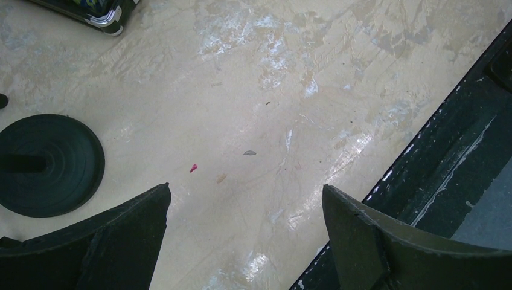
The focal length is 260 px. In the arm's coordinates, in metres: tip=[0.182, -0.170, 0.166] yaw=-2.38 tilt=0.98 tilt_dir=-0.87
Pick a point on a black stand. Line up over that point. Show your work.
Black stand: at (52, 156)
Going straight down, the gripper lands at: (239, 185)
Error right in the picture ≈ -0.196 m
Error up in the picture ≈ 0.029 m
Picture right, in the arm's axes = (cos(yaw), sin(yaw)) = (cos(-2.38), sin(-2.38)) = (-0.724, -0.690)
Picture up, in the arm's axes = (-sin(yaw), cos(yaw)) = (0.690, -0.724)
Move = error right × picture right + error up × picture up = -0.196 × (-0.724, -0.690) + 0.029 × (0.690, -0.724) = (0.162, 0.114) m
New position = tip + move = (0.182, -0.170) + (0.162, 0.114) = (0.344, -0.056) m
Length of the move = √(0.162² + 0.114²) = 0.198 m
Lined up before moving (within 0.02 m)? 0.198 ≥ 0.02, so no
